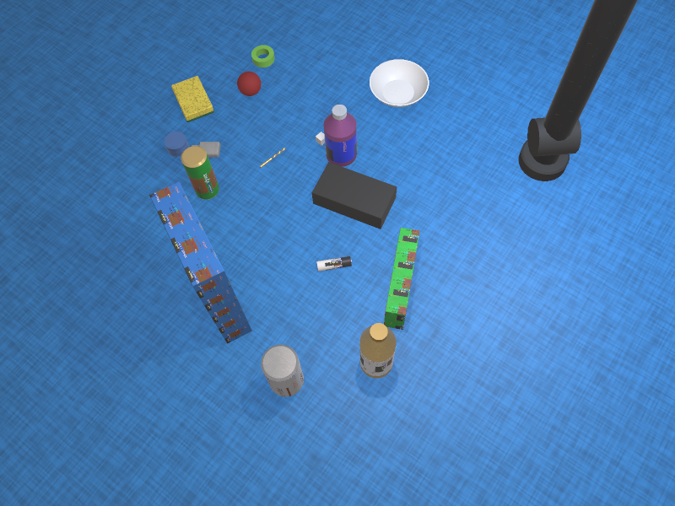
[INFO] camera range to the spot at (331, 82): 5.0 ft
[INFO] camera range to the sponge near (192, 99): 4.9 ft
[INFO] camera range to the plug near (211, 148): 4.7 ft
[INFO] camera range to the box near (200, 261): 3.3 ft
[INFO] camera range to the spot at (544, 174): 4.5 ft
